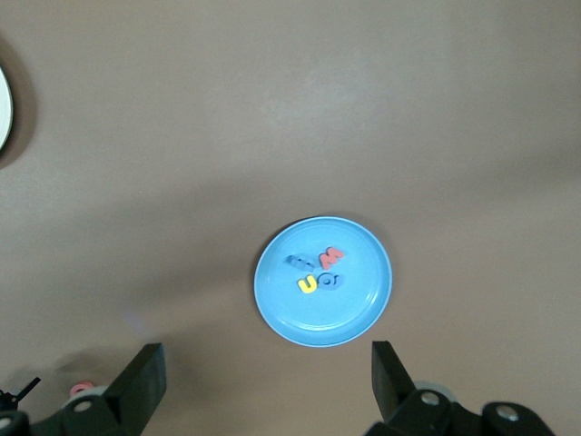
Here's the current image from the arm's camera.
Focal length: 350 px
Query: Using depth, how far is the plate at (x=359, y=314) from the spot at pixel (x=317, y=64) in centimeters? Round it.
Result: 36
Query: Could you estimate how far the spot at pixel (x=212, y=252) is from the camera in centimeters? Round it.
Result: 50
Query: depth from camera for the plate at (x=359, y=314)
Use centimeters. Round it.
Result: 53
Query: Which of the spot at pixel (x=317, y=64) and the spot at pixel (x=387, y=349) is the camera farther from?
Result: spot at pixel (x=317, y=64)
Query: Guess how far the spot at pixel (x=69, y=225) is from the lens. Use centimeters. Round it.
Result: 48
Query: In this picture, how far from the camera is the spot at pixel (x=205, y=279) in centimeters? Round it.
Result: 51
Query: From the spot at pixel (x=387, y=349), how far is the spot at pixel (x=212, y=252) in centimeters? Round it.
Result: 39
Query: Give the depth of the spot at pixel (x=469, y=94) relative to the camera. Use centimeters. Round it.
Result: 48
